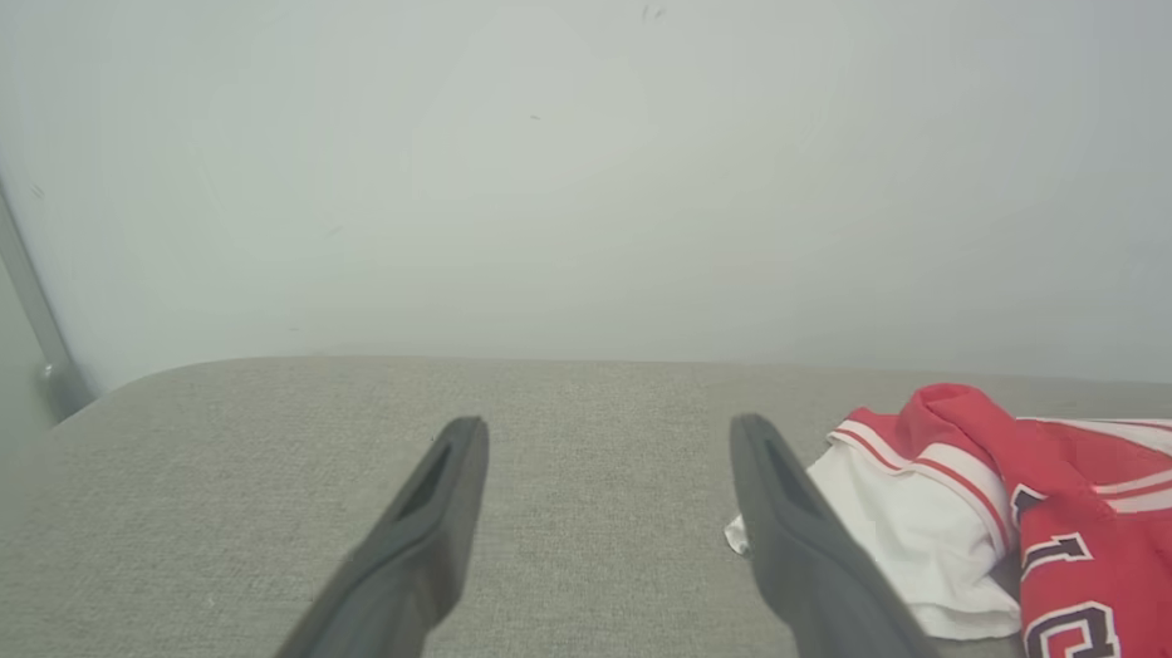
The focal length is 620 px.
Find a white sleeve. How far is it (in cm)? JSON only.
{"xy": [911, 521], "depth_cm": 28.4}
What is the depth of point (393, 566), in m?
0.07
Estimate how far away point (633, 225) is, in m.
0.62
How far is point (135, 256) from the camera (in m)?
0.64
